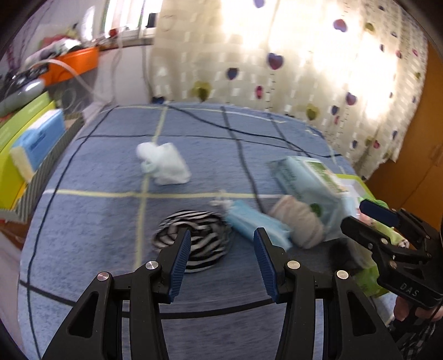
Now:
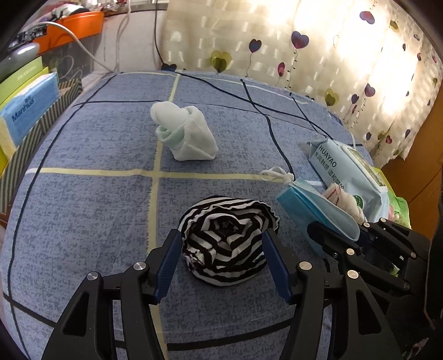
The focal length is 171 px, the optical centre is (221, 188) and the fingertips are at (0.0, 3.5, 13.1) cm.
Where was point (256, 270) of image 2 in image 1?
[212, 262]
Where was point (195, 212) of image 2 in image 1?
[167, 221]
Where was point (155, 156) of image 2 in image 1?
[144, 182]
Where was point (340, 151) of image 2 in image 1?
[299, 165]
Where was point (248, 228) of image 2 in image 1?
[206, 232]
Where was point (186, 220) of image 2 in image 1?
[160, 227]
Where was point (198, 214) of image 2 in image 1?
[168, 223]
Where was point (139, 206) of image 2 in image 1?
[132, 217]
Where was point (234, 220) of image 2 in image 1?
[192, 226]
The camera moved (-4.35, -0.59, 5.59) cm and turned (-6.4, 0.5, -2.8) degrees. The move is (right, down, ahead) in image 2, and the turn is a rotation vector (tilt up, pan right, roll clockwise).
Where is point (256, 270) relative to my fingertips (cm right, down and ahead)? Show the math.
Same point in image 1: (212, 262)
Lens distortion: too large to triangulate
Depth by eye: about 12.3 cm
Right of the camera: about 2.8 cm
Down from the camera: about 6.6 cm
Offset = (right, down, depth) - fingertips = (2.8, 6.6, 12.3) - (0.0, 3.5, 13.1) = (2.8, 3.1, -0.8) cm
Between the fingers? no
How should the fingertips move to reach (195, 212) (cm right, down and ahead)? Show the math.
Same point in image 1: (167, 221)
Lens distortion: too large to triangulate
Depth by eye: about 13.4 cm
Right of the camera = (x - centre x) * depth / focal length = (195 - 221) * 13.4 / 171 = -2.0 cm
Down from the camera = (y - centre y) * depth / focal length = (212 - 188) * 13.4 / 171 = 1.9 cm
Offset = (right, down, depth) - fingertips = (-2.0, 1.9, 13.4) - (0.0, 3.5, 13.1) = (-2.0, -1.6, 0.3) cm
Between the fingers? maybe
